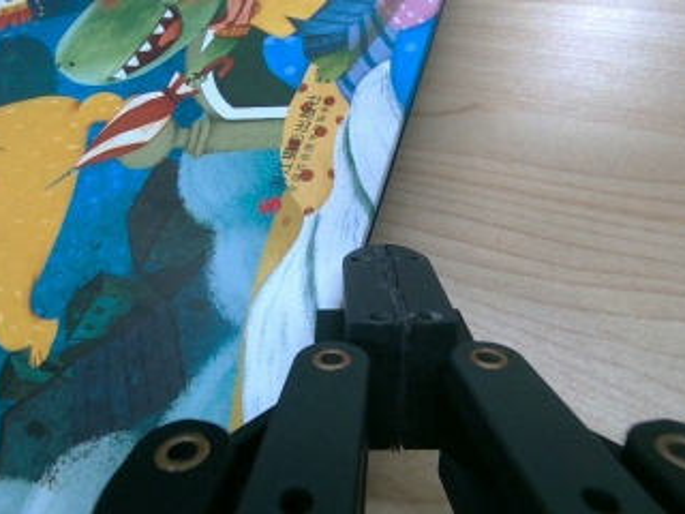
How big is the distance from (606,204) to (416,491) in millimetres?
95

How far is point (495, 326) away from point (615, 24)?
12.1cm

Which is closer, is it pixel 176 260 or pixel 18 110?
pixel 176 260

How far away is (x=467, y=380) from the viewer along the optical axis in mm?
63

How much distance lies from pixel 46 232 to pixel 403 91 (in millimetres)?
109

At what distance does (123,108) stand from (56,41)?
0.045m

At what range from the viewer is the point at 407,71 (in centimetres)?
14.2

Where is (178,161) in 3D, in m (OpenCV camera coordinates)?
(-0.047, -0.027, 0.133)

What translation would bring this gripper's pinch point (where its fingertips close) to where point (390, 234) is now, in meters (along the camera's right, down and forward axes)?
(0.005, -0.013, 0.028)

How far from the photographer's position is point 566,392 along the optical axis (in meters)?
0.113

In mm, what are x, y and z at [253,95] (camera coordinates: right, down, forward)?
(-27, -49, 141)

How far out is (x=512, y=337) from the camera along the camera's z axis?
0.398 ft

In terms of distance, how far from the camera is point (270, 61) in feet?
0.477

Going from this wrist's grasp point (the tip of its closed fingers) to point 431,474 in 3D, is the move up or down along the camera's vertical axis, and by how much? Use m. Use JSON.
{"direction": "down", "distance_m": 0.045}

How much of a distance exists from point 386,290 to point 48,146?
0.118 m

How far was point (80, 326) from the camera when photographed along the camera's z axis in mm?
116

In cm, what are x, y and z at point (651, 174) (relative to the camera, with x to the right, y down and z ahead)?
(9.0, -2.4, 13.5)

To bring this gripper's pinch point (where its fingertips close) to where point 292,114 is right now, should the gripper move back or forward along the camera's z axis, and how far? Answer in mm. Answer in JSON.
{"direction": "forward", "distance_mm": 25}

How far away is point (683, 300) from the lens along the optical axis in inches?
4.66

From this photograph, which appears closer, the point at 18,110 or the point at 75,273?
the point at 75,273

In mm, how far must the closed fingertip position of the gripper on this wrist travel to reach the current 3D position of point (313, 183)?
35

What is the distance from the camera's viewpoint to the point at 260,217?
0.408ft

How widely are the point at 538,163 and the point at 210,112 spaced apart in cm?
10.1

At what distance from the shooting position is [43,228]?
12.7 centimetres

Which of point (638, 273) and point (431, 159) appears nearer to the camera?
point (638, 273)
